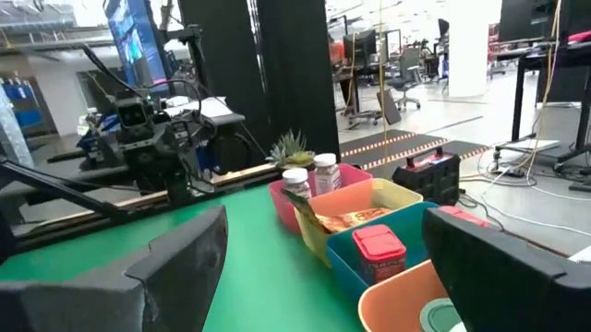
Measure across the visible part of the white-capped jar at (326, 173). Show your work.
Physical size: about 4.8 cm
Endpoints: (315, 174), (339, 172)
Size in the image = sqrt((339 - 315)^2 + (174 - 172)^2) = 24 px
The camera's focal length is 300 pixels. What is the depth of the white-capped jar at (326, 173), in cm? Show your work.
Depth = focal length * physical size / size in the image = 300 * 4.8 / 24 = 60.0 cm
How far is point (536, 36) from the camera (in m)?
2.293
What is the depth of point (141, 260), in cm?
6.5
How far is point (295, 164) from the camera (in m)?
0.729
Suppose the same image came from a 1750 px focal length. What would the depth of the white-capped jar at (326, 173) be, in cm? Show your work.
Depth = focal length * physical size / size in the image = 1750 * 4.8 / 24 = 350.0 cm
